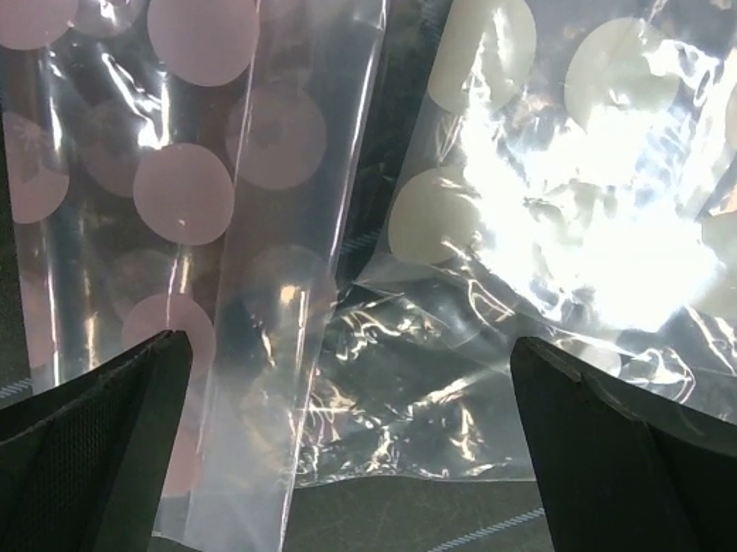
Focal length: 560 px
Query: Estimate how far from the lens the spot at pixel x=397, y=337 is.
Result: Roughly 0.160 m
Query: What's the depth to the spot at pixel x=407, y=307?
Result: Roughly 0.156 m
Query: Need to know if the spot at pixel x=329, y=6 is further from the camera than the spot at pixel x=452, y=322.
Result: No
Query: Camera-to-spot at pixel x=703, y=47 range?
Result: Roughly 0.134 m
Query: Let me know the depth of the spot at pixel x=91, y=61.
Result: Roughly 0.134 m
